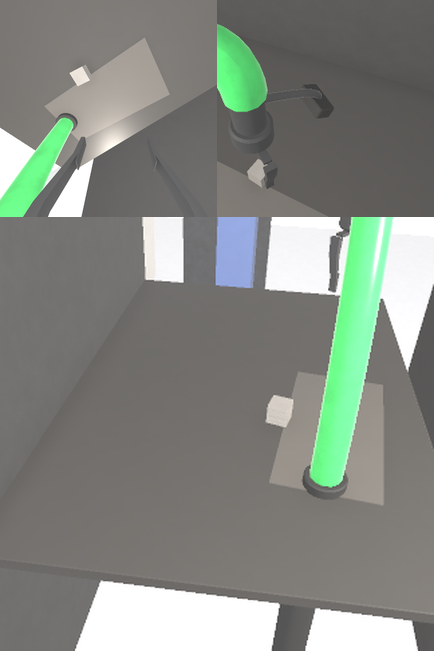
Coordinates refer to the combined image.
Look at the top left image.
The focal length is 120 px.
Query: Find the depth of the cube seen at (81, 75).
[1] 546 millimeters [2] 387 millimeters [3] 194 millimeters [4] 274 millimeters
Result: [2] 387 millimeters
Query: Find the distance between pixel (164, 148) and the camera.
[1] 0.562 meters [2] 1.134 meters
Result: [1] 0.562 meters
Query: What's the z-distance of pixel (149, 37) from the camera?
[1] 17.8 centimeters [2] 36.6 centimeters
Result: [2] 36.6 centimeters
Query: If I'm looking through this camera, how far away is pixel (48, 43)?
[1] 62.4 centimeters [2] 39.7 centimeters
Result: [2] 39.7 centimeters
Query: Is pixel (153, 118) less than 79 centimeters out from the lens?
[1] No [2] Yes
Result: [2] Yes
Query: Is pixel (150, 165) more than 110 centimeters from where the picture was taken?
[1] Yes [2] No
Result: [2] No
